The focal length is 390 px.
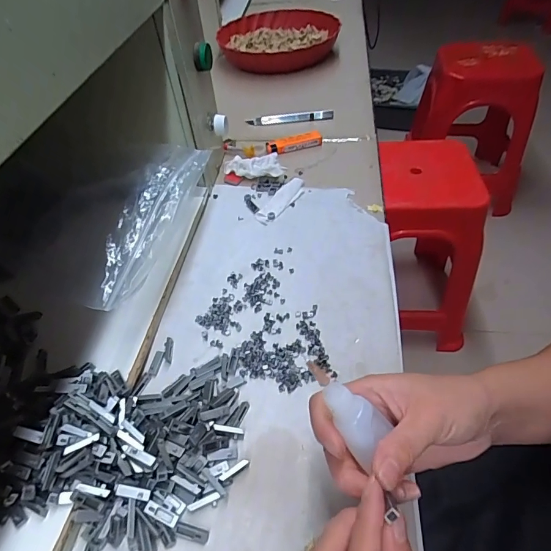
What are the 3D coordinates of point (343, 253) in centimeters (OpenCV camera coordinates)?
(7.3, -2.4, 43.0)

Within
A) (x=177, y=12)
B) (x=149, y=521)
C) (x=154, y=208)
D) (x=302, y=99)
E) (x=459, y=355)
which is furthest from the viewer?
(x=459, y=355)

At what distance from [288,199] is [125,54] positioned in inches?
9.07

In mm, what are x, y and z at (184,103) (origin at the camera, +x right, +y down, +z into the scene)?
(-100, -187, 430)

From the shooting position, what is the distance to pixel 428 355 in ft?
3.769

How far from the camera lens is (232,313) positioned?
384mm

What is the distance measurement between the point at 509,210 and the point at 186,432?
59.71 inches

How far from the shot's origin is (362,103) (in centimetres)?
71.4

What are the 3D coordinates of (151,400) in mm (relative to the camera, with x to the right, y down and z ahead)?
(-104, 105, 324)

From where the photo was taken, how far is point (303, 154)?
1.825 feet

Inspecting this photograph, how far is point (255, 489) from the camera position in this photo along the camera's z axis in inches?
10.98

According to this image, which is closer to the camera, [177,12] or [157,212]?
[157,212]

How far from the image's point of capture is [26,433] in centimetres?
26.9

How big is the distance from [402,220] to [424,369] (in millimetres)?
508

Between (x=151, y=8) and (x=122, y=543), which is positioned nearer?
(x=122, y=543)

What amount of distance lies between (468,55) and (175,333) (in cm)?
133.4

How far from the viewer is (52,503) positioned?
0.258 metres

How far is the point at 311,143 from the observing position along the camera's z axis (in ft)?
1.851

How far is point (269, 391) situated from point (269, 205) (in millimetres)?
242

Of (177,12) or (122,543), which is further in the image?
(177,12)

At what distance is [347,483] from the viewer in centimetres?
21.5

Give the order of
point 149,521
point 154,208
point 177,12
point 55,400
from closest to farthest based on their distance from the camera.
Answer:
point 149,521
point 55,400
point 154,208
point 177,12

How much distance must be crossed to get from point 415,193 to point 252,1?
0.648 m
